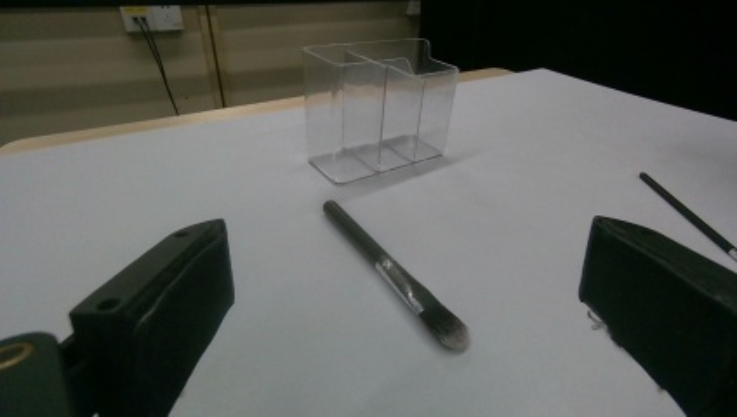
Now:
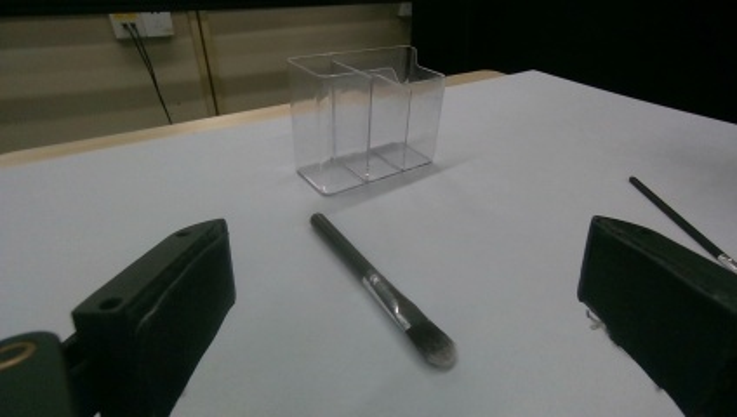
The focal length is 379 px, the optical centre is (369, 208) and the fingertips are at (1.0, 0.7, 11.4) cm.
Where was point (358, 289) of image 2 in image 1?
[372, 275]
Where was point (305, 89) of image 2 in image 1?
[319, 80]
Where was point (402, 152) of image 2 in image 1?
[413, 144]
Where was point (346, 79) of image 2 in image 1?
[361, 69]
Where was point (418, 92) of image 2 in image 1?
[430, 86]
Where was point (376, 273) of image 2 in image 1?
[389, 258]
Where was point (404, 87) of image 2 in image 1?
[417, 79]
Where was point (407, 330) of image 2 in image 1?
[421, 314]
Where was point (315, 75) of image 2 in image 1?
[331, 63]
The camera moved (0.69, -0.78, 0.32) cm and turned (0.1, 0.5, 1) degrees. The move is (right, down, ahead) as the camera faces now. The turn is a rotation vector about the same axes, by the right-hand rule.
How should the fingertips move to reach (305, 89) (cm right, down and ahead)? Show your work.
Match in image 1: (319, 80)
Lens distortion: small, but the parallax is too slight for a reliable depth
Depth ≈ 28.6 cm
Right of the camera = (x - centre x) × depth / focal length = (305 - 369) × 28.6 / 379 = -4.8 cm
Down from the camera = (y - centre y) × depth / focal length = (89 - 208) × 28.6 / 379 = -9.0 cm
From the fingertips = (right, down, depth) - fingertips = (-4.8, -9.0, 28.6) - (1.0, 0.7, 11.4) = (-5.8, -9.7, 17.2) cm
Between the fingers? no
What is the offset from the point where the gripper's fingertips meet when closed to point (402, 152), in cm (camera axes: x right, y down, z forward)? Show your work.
Match in image 1: (413, 144)
Lens distortion: small
Corrected for the turn = (413, 144) rotated by (-0.1, -0.5, -1) degrees = (409, 144)
Disparity in y = 144 - 152 = -8 px, too small to triangulate
Depth ≈ 34.2 cm
Right of the camera = (x - centre x) × depth / focal length = (402 - 369) × 34.2 / 379 = 3.0 cm
Down from the camera = (y - centre y) × depth / focal length = (152 - 208) × 34.2 / 379 = -5.1 cm
From the fingertips = (right, down, depth) - fingertips = (3.0, -5.1, 34.2) - (1.0, 0.7, 11.4) = (2.0, -5.8, 22.8) cm
Between the fingers? no
